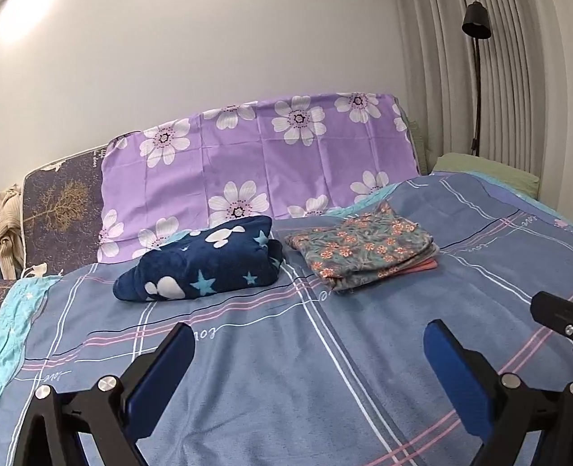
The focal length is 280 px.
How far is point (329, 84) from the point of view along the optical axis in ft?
4.127

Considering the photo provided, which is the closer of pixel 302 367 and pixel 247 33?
pixel 302 367

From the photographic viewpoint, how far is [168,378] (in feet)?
0.266

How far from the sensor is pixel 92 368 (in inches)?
13.66

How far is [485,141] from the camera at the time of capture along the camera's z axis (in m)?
1.018

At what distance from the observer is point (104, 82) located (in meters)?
0.963

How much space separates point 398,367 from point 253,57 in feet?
4.389

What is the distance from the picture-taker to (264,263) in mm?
509

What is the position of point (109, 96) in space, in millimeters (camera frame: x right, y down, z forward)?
(-844, -643, 988)

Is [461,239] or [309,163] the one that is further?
[309,163]

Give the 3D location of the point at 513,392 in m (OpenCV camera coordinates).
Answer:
(0.062, 0.045, 0.048)

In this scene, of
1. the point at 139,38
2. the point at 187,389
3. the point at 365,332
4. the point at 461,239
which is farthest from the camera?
the point at 139,38

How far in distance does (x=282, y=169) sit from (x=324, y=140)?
235mm

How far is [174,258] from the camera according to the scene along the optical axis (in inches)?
21.39

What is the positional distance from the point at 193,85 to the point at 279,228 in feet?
2.714

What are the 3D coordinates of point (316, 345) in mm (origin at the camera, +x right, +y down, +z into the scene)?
(40, 157, 365)

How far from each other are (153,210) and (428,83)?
1.511 m

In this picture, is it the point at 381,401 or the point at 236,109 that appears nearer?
the point at 381,401

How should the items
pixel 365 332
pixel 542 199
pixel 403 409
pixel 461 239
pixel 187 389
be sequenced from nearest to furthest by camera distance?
pixel 403 409
pixel 187 389
pixel 365 332
pixel 461 239
pixel 542 199

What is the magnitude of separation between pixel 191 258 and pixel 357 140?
0.953 metres

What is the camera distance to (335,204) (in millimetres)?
1101

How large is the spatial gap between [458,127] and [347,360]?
1.368 m

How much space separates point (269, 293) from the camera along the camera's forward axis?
49.3 cm
